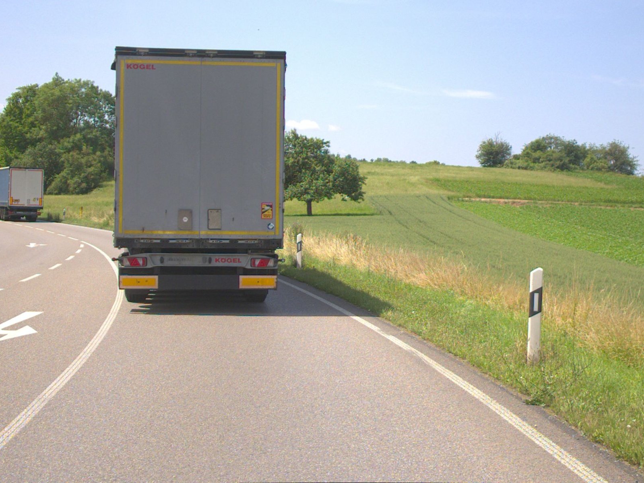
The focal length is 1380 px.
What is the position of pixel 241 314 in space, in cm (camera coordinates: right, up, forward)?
(-121, -109, 2065)

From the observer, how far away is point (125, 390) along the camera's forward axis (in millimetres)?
12017

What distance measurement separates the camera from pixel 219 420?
1030 centimetres

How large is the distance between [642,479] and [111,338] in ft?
32.2

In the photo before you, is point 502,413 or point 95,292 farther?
point 95,292

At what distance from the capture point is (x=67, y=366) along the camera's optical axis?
13.8 metres

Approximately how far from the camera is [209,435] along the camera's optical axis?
31.7ft

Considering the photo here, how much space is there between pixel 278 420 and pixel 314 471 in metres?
2.03

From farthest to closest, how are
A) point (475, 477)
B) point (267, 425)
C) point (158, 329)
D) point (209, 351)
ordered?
point (158, 329) → point (209, 351) → point (267, 425) → point (475, 477)

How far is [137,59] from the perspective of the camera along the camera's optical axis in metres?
19.9

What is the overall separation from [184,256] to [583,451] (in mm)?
15185

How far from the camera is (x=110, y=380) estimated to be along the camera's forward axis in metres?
12.8

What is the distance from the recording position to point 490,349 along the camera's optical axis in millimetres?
14897

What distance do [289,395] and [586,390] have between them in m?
2.55

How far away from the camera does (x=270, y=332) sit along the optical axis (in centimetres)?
1776

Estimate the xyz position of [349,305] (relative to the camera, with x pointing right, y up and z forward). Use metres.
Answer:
(0.45, -1.06, 22.94)

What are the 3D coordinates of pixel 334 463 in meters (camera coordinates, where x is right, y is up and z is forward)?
(0.08, -1.37, 8.56)

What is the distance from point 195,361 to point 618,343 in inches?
188

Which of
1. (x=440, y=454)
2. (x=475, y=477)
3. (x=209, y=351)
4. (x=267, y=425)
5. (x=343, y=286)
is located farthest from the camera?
(x=343, y=286)

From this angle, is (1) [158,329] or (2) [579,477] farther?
(1) [158,329]

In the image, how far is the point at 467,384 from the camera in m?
12.6

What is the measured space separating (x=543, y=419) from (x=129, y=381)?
4.03 metres

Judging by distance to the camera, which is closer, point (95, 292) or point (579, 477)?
point (579, 477)
